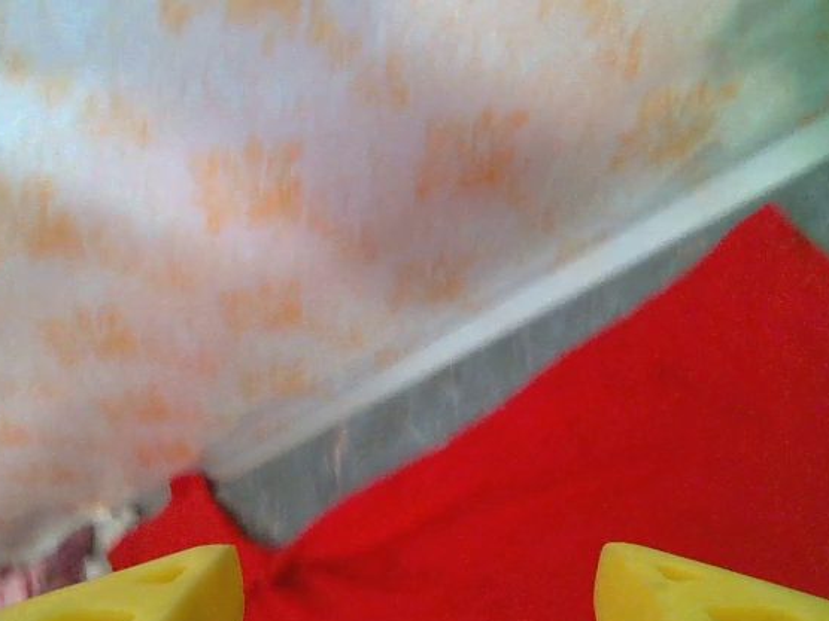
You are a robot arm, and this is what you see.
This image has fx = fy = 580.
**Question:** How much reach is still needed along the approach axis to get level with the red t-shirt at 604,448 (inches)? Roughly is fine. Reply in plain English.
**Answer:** Moving straight along its axis, the tool tip reaches the level of the red t-shirt at 604,448 after 7 in.

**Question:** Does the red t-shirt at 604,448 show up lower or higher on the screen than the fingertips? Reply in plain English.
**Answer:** The red t-shirt at 604,448 is higher in the picture.

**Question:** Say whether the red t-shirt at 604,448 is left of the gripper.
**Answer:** No

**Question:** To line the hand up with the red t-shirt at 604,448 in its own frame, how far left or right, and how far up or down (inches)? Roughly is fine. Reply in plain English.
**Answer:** The sideways and vertical offset from the gripper's axis to the red t-shirt at 604,448 is 4 in right and 4 in down.

